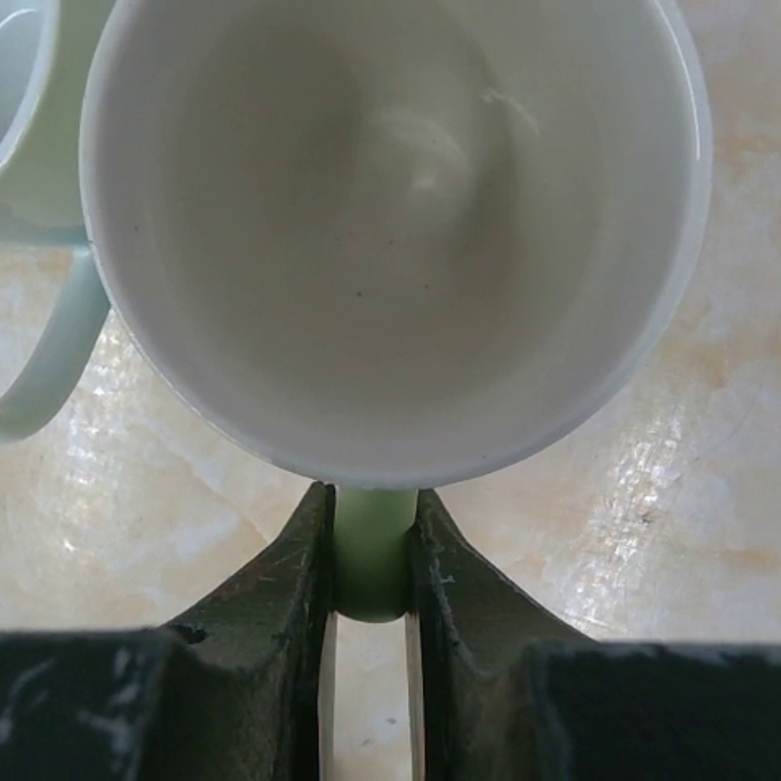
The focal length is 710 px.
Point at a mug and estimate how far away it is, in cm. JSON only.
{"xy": [397, 183], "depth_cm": 12.9}
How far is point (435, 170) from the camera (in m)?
0.127
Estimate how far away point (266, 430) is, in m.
0.097
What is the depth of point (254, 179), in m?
0.115
